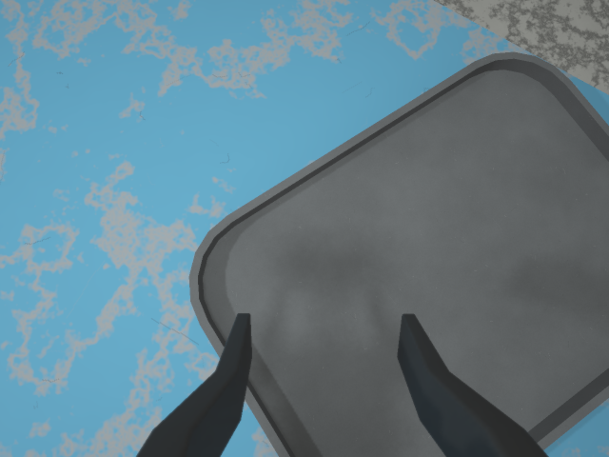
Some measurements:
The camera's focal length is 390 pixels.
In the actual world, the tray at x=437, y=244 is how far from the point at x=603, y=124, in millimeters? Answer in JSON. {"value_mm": 142}
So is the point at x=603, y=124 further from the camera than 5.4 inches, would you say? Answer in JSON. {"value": true}
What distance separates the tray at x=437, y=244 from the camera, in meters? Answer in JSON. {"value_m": 0.259}
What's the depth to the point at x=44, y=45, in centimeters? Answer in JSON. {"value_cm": 28.2}
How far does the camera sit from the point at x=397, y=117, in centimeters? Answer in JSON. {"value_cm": 26.1}
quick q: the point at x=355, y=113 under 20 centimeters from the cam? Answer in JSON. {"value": false}
